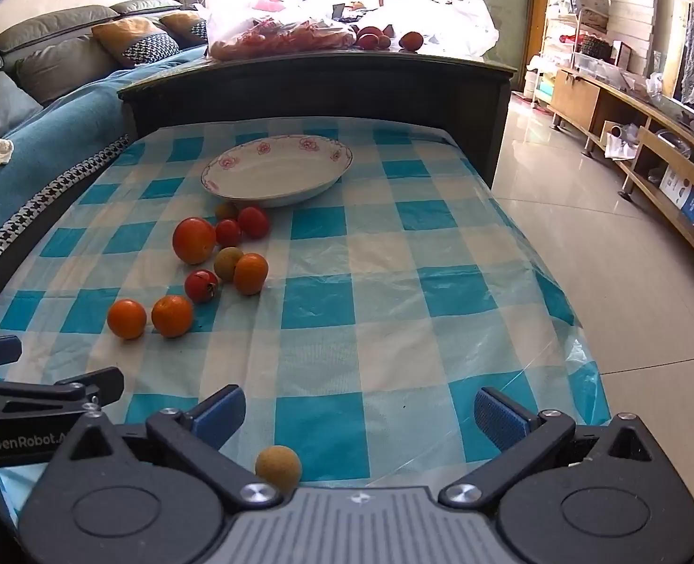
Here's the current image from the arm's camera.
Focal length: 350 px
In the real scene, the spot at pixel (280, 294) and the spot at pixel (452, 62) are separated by 16.5 in, point to point.
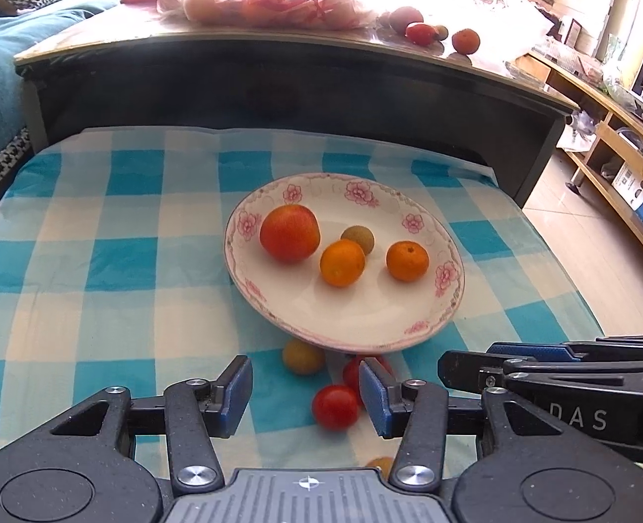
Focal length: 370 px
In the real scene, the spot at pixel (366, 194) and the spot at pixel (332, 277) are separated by 4.2 in, point to point.
